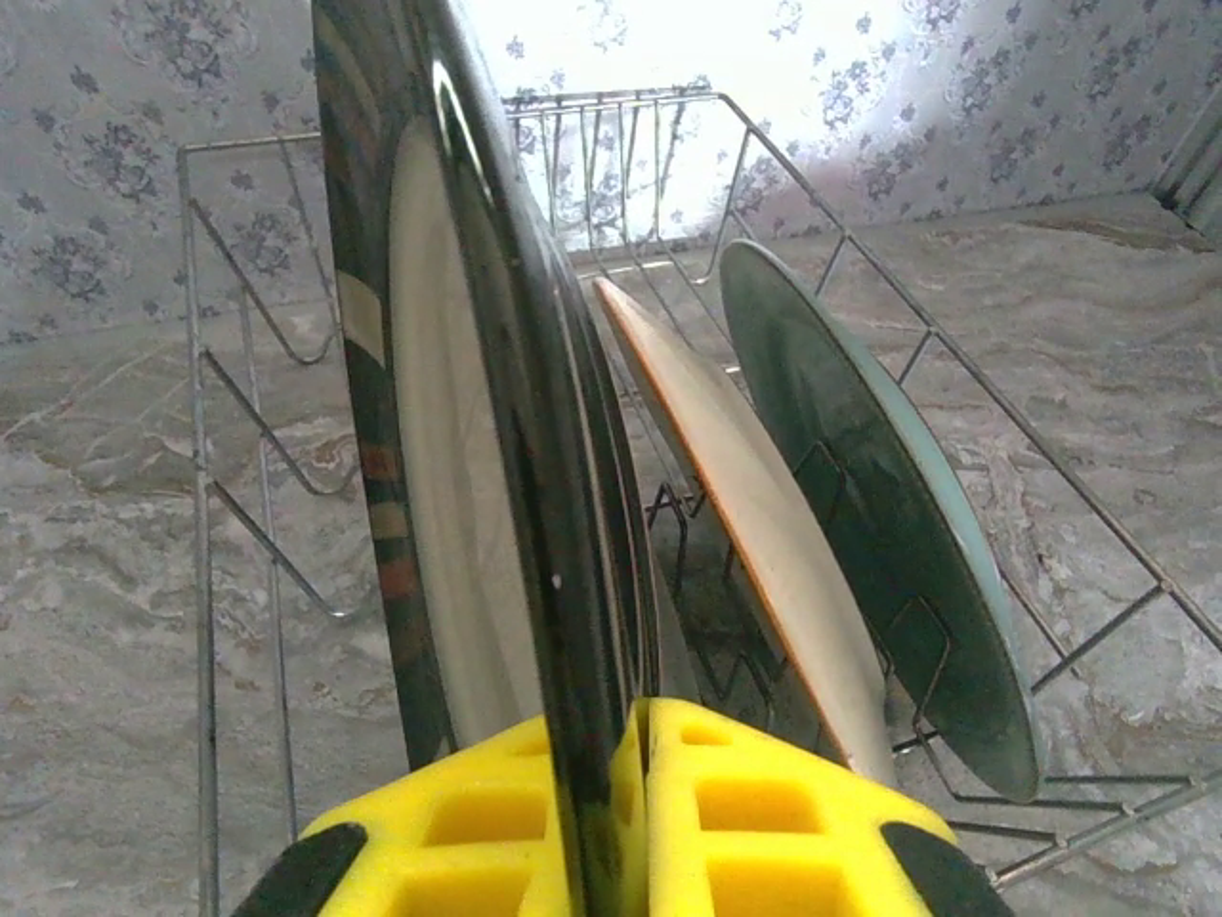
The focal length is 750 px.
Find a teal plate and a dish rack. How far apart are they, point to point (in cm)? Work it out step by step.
Teal plate: pixel (871, 469), depth ≈ 21.5 cm
Dish rack: pixel (600, 153), depth ≈ 50.9 cm
Offset in the image plane ≈ 22.8 cm
Depth offset = 50.9 - 21.5 = 29.4 cm
Straight-line distance = √(offset in the image plane² + depth offset²) = √(22.8² + 29.4²) = 37.2 cm
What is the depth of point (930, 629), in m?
0.22
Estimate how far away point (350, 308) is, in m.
0.22
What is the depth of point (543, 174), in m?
0.51
